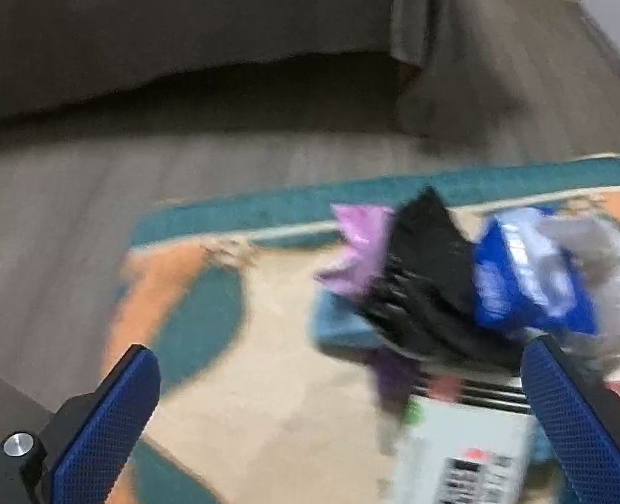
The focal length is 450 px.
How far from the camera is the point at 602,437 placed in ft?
0.221

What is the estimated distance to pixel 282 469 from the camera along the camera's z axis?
27.7 centimetres

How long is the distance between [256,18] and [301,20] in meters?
0.084

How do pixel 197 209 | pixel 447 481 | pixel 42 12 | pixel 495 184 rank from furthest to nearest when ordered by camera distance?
1. pixel 42 12
2. pixel 197 209
3. pixel 495 184
4. pixel 447 481

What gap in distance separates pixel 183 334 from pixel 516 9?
1.388 metres

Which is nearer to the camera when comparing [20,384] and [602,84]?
[20,384]

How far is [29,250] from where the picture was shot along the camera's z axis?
0.762m

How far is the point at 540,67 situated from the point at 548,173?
0.749 metres

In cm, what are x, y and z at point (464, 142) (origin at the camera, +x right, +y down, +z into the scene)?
(28.8, -20.4, 79.4)

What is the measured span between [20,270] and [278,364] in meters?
0.673

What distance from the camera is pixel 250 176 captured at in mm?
801

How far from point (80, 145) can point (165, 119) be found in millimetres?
221

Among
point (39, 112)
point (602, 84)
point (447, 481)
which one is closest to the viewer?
point (447, 481)

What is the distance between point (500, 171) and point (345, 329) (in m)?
0.220

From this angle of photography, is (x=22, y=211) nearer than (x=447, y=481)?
No

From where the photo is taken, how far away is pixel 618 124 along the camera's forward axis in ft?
2.559

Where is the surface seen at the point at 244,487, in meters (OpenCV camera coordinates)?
(-0.045, 0.157, 0.271)

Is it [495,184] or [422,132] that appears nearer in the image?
[495,184]

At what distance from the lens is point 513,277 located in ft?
0.880

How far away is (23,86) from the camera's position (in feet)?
3.038

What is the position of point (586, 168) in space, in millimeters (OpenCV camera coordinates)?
(276, -80, 385)

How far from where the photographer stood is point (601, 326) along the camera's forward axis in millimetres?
261

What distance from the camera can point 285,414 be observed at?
0.302m
